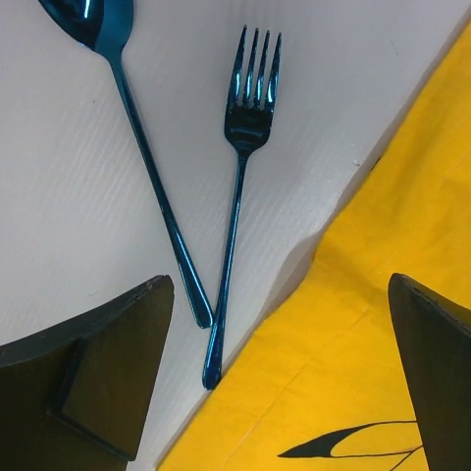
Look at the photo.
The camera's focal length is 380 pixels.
1. Sideways move to line up with the cloth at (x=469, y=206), please. A rough figure will do. Don't use digits.
Right four inches.
2. Estimate the camera's range to the blue fork. A rough figure will do. Don't use digits.
Eight inches.
3. fingers to the spoon how far
A rough figure will do. Don't use digits.
Five inches.
4. tcp to the cloth along the approach axis, how far
A rough figure will do. Don't use digits.
Three inches.
